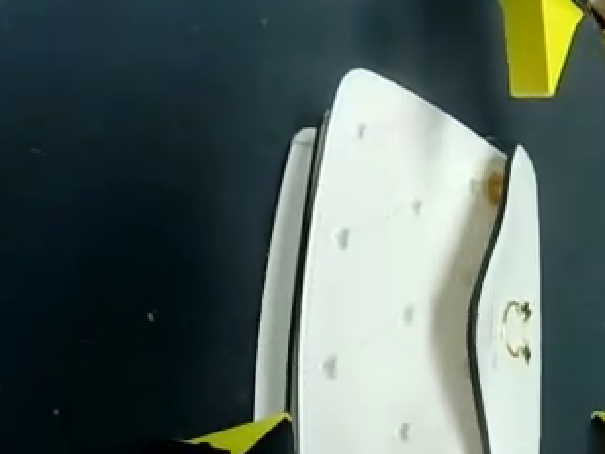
Can you tell how far the spot at (322, 271) is from the camera?
[A] 85 millimetres [B] 143 millimetres
B

Please determine how far apart the spot at (233, 184) and the spot at (255, 308) are.
[A] 61 millimetres [B] 97 millimetres
A

So which is further, the spot at (255, 308) or the spot at (365, 378)?
[A] the spot at (365, 378) [B] the spot at (255, 308)
B

The spot at (396, 333): more than 62 millimetres from the lens or not?
[A] Yes [B] No
A

Is the separation between the spot at (570, 243) and the camera under 700 millimetres?
[A] No [B] Yes
B

distance camera the spot at (233, 184)
[A] 398 millimetres [B] 770 millimetres [C] 206 millimetres [D] 1490 millimetres
C

How far away does the spot at (116, 206) sit from the point where this was shot?
[A] 181 millimetres [B] 766 millimetres [C] 1578 millimetres [D] 372 millimetres
A

